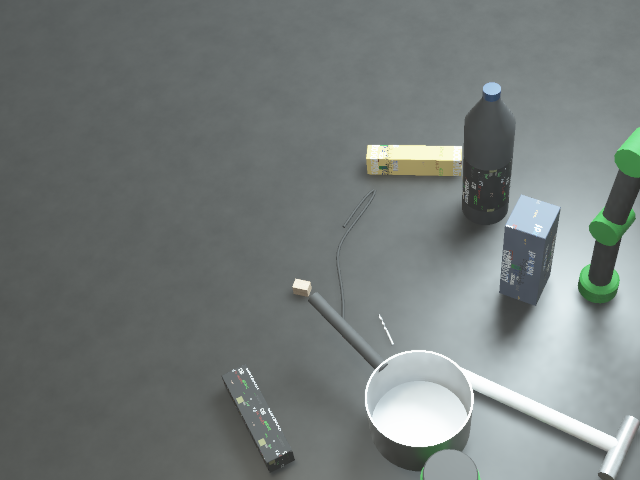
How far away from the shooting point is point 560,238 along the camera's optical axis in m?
1.783

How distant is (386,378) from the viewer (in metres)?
1.586

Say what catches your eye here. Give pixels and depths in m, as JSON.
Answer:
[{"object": "bottle", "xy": [488, 158], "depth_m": 1.672}, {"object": "pot", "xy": [410, 399], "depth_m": 1.605}]

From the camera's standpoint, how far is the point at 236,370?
64.30 inches

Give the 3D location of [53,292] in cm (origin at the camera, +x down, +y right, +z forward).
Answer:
(10.0, -50.6, 182.2)

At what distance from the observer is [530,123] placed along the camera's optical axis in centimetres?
196.7

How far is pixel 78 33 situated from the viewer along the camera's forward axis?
7.511ft

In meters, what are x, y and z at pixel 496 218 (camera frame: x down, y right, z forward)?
(-0.041, 0.333, 1.808)

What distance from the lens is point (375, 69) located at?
6.927 ft

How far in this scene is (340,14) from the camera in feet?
7.340

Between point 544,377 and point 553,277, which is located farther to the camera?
point 553,277

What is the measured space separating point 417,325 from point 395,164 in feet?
1.177

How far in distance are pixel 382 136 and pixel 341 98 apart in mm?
147

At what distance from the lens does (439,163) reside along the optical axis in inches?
73.84

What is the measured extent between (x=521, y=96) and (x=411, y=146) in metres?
0.295

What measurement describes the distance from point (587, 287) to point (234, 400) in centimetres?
64.0

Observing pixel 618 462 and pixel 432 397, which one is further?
pixel 432 397
